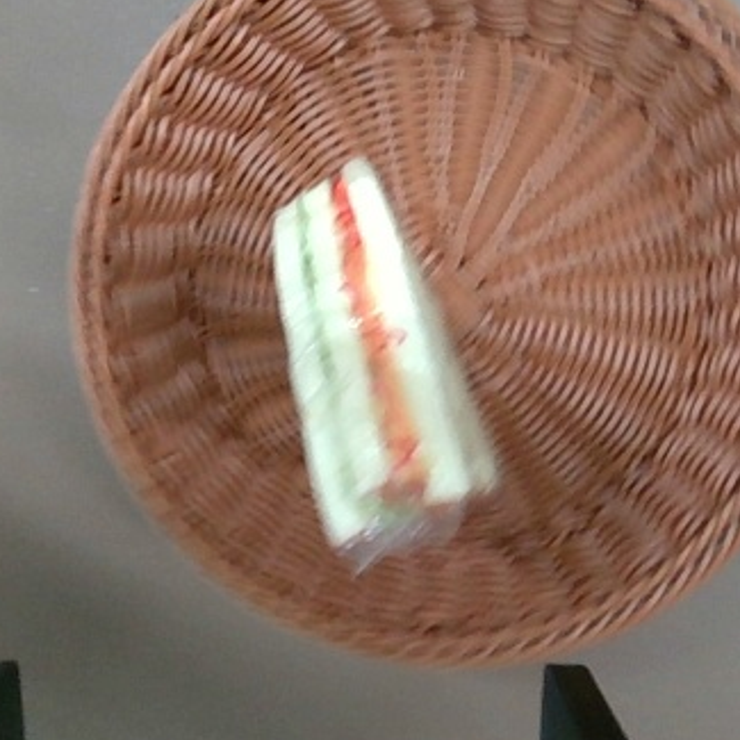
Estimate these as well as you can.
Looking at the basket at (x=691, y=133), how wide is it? about 28.9 centimeters
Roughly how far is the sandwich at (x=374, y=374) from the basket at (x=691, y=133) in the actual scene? about 15.7 centimeters
